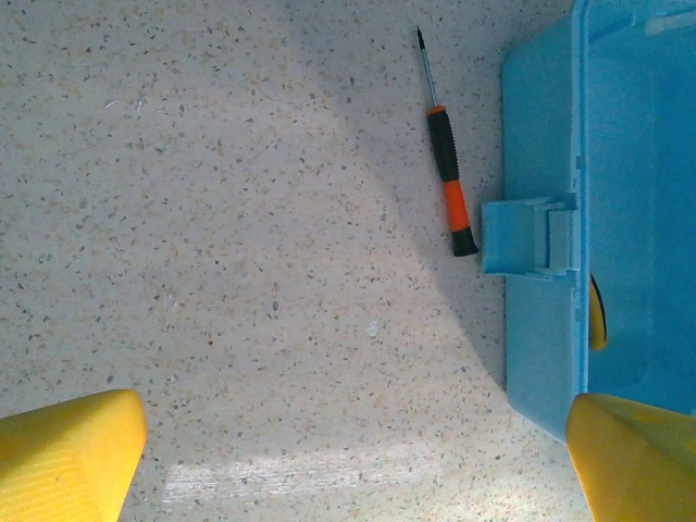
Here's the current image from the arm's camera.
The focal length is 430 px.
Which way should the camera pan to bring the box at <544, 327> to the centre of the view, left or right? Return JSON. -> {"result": "right"}
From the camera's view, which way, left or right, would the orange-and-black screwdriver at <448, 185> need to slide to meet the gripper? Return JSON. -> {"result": "left"}
